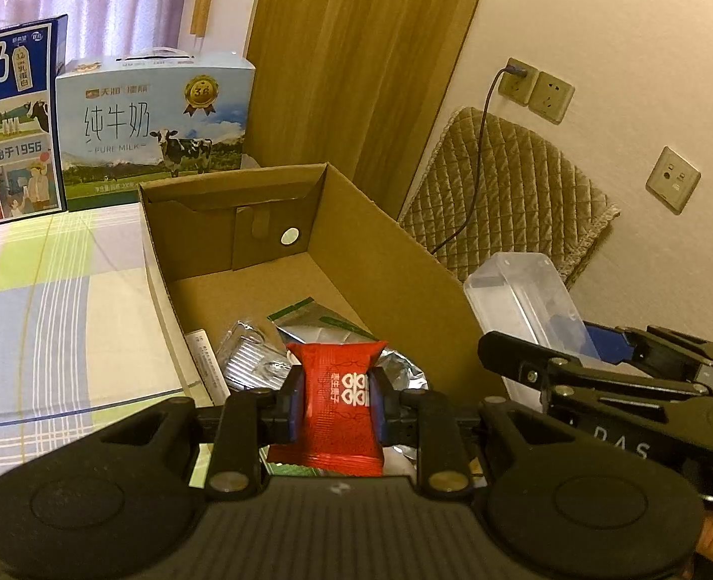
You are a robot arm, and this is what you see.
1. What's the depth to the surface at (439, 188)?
It's about 80.5 cm away.
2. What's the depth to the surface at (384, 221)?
It's about 35.7 cm away.
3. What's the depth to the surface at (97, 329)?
It's about 31.2 cm away.
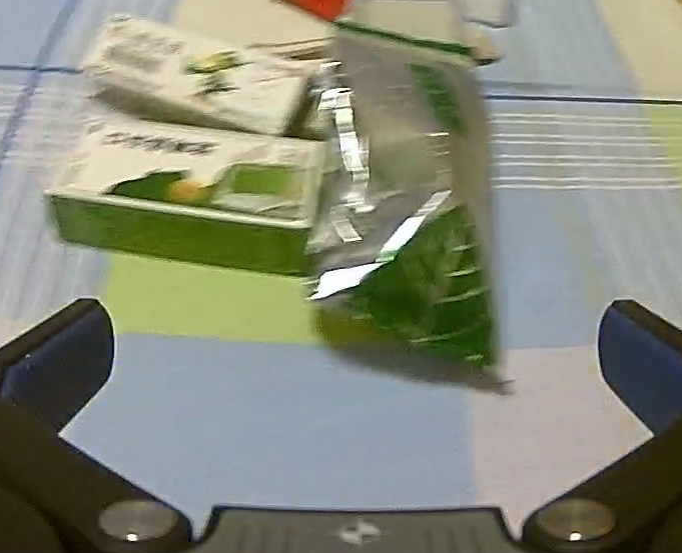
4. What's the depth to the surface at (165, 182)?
It's about 31.0 cm away.
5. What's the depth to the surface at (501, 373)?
It's about 30.0 cm away.
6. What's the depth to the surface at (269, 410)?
It's about 28.2 cm away.
